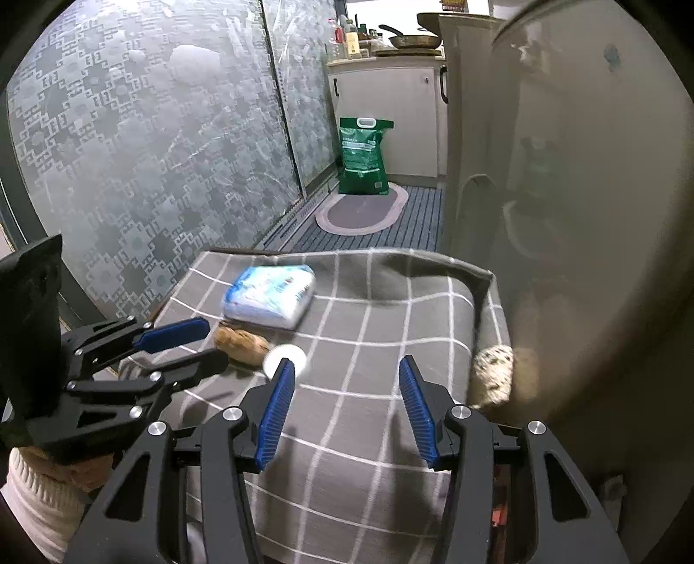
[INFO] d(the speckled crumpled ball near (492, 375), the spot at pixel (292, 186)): 1066 millimeters.
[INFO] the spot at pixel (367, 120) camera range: 1143 millimeters.
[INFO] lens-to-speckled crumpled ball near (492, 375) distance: 146 millimeters.
